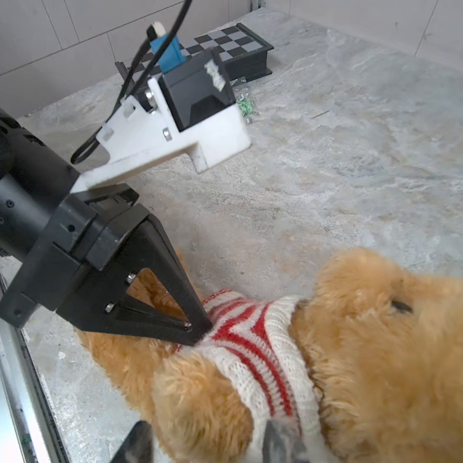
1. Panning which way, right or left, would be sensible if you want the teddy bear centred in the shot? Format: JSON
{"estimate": "right"}
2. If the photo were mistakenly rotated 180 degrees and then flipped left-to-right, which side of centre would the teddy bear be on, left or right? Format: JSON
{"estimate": "right"}
